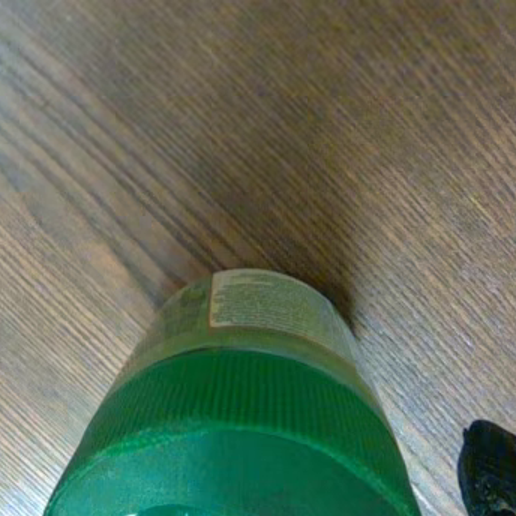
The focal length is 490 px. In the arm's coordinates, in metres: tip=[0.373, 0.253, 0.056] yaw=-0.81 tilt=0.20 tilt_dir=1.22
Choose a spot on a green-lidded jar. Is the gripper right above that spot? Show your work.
Green-lidded jar: pixel (239, 449)
Going straight down, the gripper lands at: (206, 446)
Offset right in the image ≈ 0.006 m
Offset up in the image ≈ 0.014 m
Image right, in the arm's axes = (cos(yaw), sin(yaw)) = (cos(-0.81), sin(-0.81)) = (0.689, -0.724)
Image up, in the arm's axes = (-sin(yaw), cos(yaw)) = (0.724, 0.689)
Move = offset right · image right + offset up · image up = 0.006 · (0.689, -0.724) + 0.014 · (0.724, 0.689) = (0.014, 0.005) m
New position = tip + move = (0.373, 0.253) + (0.014, 0.005) = (0.387, 0.258) m
Distance to move = √(0.014² + 0.005²) = 0.015 m
Lined up (within 0.02 m)? 0.015 < 0.02, so yes
